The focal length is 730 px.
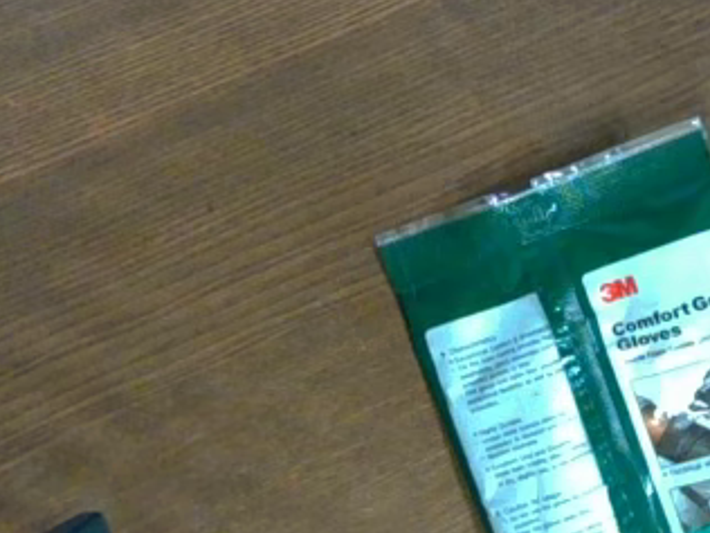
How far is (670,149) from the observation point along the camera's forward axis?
28.8 centimetres

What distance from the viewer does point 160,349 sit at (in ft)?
1.061

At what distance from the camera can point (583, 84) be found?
31.3 centimetres

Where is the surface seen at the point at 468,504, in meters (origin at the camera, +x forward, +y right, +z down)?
(0.306, 0.049, 0.102)

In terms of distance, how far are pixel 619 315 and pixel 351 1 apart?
17.7 centimetres

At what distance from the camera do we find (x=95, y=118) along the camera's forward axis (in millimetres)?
333

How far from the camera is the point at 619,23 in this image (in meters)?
0.313

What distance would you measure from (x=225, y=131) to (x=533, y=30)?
140mm

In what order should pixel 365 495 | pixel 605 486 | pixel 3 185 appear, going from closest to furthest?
pixel 605 486, pixel 365 495, pixel 3 185

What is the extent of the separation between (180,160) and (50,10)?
84 millimetres

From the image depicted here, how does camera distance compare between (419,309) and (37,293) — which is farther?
(37,293)

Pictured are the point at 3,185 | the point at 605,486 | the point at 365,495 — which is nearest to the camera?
the point at 605,486

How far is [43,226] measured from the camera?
0.331m

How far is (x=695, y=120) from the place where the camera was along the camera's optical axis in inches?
11.80

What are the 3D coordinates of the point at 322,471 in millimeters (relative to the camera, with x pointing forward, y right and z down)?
(313, -13, 87)

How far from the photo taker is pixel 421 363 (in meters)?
0.306

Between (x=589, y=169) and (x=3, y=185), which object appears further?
(x=3, y=185)

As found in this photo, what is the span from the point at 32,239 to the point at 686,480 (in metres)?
0.289

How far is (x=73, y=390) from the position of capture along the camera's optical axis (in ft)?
1.069

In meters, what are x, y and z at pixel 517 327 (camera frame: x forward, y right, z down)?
(0.295, 0.068, 0.025)

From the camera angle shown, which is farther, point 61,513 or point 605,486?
point 61,513

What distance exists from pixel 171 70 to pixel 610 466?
0.248 meters

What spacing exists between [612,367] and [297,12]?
0.663ft
